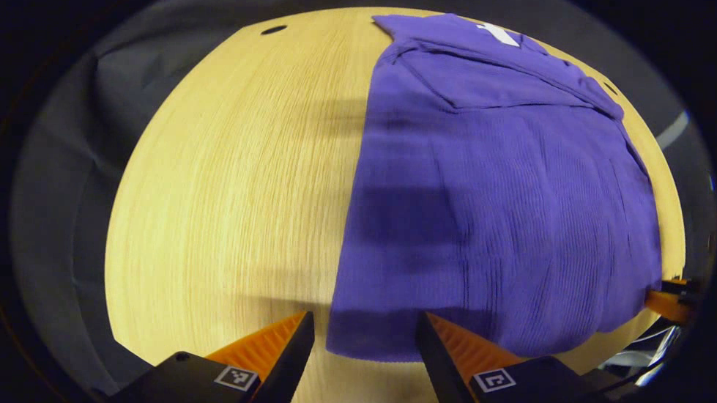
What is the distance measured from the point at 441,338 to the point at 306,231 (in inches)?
4.60

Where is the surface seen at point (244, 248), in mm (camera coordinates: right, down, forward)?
(-87, 38, 160)

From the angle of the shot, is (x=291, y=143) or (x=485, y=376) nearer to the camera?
(x=485, y=376)

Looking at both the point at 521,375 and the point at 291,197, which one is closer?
the point at 521,375

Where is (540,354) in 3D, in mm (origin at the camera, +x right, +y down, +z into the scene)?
(138, 122, 96)

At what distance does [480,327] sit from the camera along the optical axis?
4.62 inches

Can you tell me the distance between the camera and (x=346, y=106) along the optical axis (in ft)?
0.67

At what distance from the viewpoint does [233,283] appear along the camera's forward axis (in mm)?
150

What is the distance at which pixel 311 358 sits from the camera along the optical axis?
0.422 feet

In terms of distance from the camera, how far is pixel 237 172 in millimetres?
186

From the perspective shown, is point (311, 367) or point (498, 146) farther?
point (498, 146)

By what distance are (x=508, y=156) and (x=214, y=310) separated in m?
0.27

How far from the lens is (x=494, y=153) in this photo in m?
0.16

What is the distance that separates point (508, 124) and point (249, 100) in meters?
0.27

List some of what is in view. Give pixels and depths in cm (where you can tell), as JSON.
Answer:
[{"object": "small white tag", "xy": [497, 34]}, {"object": "purple garment", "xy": [494, 194], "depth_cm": 14.9}, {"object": "wooden bench", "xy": [231, 194], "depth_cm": 17.9}]

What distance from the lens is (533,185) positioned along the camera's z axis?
147 mm

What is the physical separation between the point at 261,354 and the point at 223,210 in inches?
5.33

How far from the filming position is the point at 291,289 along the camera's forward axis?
14.6 cm
